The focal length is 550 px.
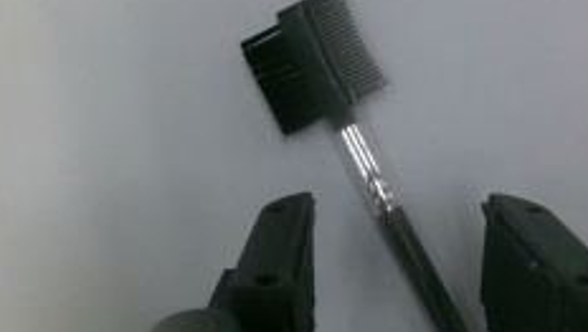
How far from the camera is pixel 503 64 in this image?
118mm

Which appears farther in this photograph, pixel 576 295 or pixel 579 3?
pixel 579 3

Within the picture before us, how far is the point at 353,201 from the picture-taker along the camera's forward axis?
0.399 ft

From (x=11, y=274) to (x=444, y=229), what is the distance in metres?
0.100

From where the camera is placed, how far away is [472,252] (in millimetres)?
117

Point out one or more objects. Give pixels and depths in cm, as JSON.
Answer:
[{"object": "small black brush", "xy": [315, 62], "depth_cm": 12.2}]

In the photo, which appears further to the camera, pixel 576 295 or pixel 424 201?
pixel 424 201

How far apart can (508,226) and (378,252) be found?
0.041 meters

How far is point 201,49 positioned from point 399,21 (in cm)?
4.5

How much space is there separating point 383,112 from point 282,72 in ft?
0.079

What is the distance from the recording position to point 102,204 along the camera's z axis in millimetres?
131

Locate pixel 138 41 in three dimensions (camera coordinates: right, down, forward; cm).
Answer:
(-3.5, -2.8, 13.2)

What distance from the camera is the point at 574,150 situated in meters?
0.115

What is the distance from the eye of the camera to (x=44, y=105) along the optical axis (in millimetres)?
134

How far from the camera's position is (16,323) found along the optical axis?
0.132 m

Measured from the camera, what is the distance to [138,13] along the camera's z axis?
13.2 centimetres

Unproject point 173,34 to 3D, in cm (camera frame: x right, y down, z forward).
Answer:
(-2.7, -3.0, 13.0)
